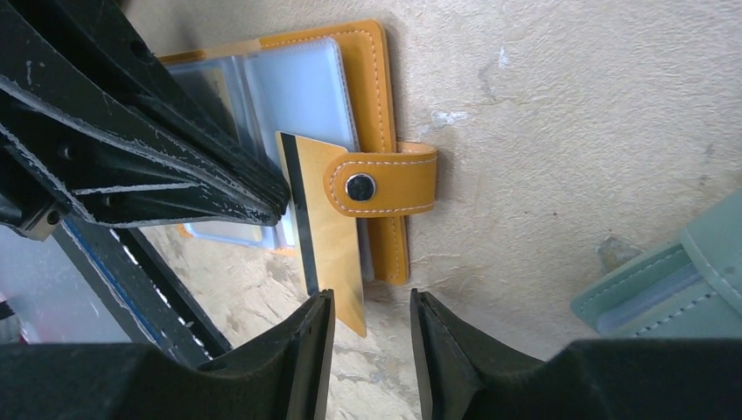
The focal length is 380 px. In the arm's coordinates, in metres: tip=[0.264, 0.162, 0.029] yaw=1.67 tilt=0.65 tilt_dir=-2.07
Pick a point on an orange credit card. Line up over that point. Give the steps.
Orange credit card: at (336, 253)
Spot straight below the gripper: (398, 281)
Offset right in the picture: about -0.022 m
Offset up in the picture: about 0.014 m
Picture right, in the arm's axes = (cos(yaw), sin(yaw)) = (cos(1.67), sin(1.67)) = (-0.099, 0.995)
Picture up, in the arm's axes = (-sin(yaw), cos(yaw)) = (-0.995, -0.099)
Move = offset right * picture right + offset up * picture up = -0.022 * (-0.099, 0.995) + 0.014 * (-0.995, -0.099) = (-0.012, -0.023) m
Goal = tip + move = (0.264, 0.162) + (-0.012, -0.023) = (0.252, 0.139) m
Distance to move = sqrt((-0.012)^2 + (-0.023)^2) = 0.026 m
Lined up before the move (within 0.02 m)? 0.026 >= 0.02, so no
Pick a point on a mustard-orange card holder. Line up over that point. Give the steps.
Mustard-orange card holder: at (378, 79)
Spot straight below the gripper: (398, 281)
Offset right in the picture: about -0.007 m
Offset up in the picture: about 0.082 m
Picture right, in the arm's axes = (cos(yaw), sin(yaw)) = (cos(1.67), sin(1.67)) = (-0.099, 0.995)
Picture up, in the arm's axes = (-sin(yaw), cos(yaw)) = (-0.995, -0.099)
Move = offset right * picture right + offset up * picture up = -0.007 * (-0.099, 0.995) + 0.082 * (-0.995, -0.099) = (-0.081, -0.015) m
Goal = tip + move = (0.264, 0.162) + (-0.081, -0.015) = (0.183, 0.147) m
Distance to move = sqrt((-0.081)^2 + (-0.015)^2) = 0.082 m
Lined up before the move (within 0.02 m)? 0.082 >= 0.02, so no
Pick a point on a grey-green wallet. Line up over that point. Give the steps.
Grey-green wallet: at (674, 280)
Spot straight below the gripper: (398, 281)
Offset right in the picture: about 0.088 m
Offset up in the picture: about 0.034 m
Picture right, in the arm's axes = (cos(yaw), sin(yaw)) = (cos(1.67), sin(1.67)) = (-0.099, 0.995)
Picture up, in the arm's axes = (-sin(yaw), cos(yaw)) = (-0.995, -0.099)
Move = offset right * picture right + offset up * picture up = 0.088 * (-0.099, 0.995) + 0.034 * (-0.995, -0.099) = (-0.043, 0.084) m
Goal = tip + move = (0.264, 0.162) + (-0.043, 0.084) = (0.221, 0.246) m
Distance to move = sqrt((-0.043)^2 + 0.084^2) = 0.094 m
Lined up before the move (within 0.02 m)? 0.094 >= 0.02, so no
